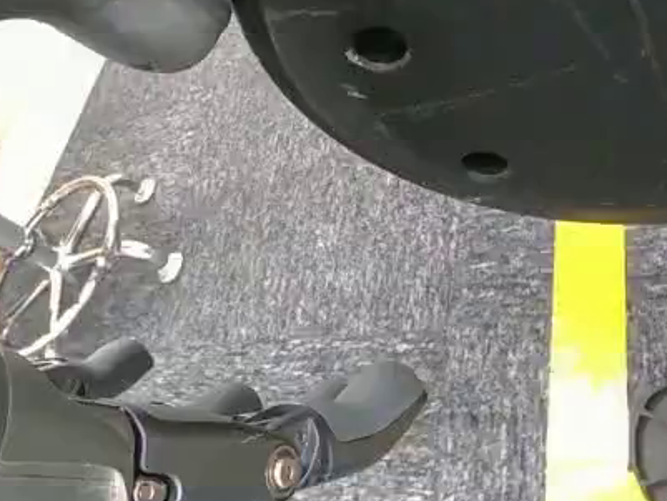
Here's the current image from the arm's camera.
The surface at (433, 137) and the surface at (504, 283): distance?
Approximately 72.5 centimeters.
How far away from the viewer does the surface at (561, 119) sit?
The camera is 11.3 centimeters from the surface at (561, 119).
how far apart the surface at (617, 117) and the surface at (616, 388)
Somewhere around 64.6 centimeters.
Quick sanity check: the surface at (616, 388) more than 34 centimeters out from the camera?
yes
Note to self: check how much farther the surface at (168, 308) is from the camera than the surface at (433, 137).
95.8 centimeters, approximately.
